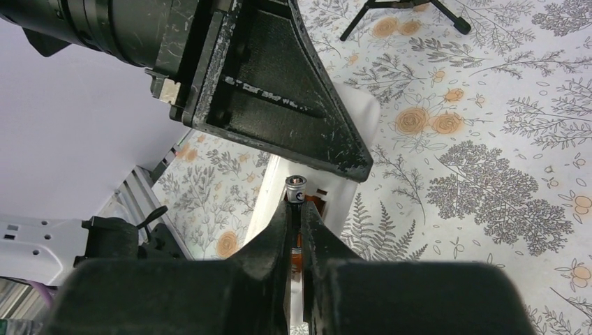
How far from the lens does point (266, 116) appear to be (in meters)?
0.139

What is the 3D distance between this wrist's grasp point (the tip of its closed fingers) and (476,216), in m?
0.225

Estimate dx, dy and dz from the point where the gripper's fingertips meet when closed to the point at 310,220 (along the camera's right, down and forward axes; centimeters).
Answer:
(0.5, 0.0, -3.6)

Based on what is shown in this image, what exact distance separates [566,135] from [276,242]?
1.068 feet

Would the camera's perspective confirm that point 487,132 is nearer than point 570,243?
No

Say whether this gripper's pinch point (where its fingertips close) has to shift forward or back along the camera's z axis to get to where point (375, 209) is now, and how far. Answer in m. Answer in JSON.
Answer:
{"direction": "forward", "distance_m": 0.197}

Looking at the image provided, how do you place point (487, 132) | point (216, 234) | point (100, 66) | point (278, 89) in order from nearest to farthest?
1. point (278, 89)
2. point (487, 132)
3. point (216, 234)
4. point (100, 66)

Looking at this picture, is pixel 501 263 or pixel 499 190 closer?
pixel 501 263

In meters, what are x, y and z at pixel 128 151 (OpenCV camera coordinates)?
(-0.370, -0.041, 0.649)

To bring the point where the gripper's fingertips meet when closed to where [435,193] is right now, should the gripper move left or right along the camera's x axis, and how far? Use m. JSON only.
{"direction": "right", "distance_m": 0.146}

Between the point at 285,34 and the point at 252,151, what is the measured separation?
0.368 meters

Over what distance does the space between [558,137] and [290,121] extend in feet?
0.948

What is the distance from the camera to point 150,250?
1.479ft

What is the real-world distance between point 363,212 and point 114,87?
1.728 ft

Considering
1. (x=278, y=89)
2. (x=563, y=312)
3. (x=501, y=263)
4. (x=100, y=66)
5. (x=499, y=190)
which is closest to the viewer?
(x=278, y=89)

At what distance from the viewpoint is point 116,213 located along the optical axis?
62.8 cm

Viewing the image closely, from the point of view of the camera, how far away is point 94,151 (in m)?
0.607

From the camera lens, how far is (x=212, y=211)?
19.07 inches

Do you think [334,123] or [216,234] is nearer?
[334,123]

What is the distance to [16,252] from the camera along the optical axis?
0.301 metres

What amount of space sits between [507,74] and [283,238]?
1.181ft

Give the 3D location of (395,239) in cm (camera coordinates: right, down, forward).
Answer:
(10.3, 7.3, 32.1)

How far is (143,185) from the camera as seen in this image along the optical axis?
24.50 inches

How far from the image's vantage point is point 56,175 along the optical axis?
586 mm

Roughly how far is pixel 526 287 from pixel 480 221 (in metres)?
0.064

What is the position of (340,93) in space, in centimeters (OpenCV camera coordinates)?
(2.1, -3.9, 15.0)

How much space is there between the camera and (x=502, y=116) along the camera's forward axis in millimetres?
317
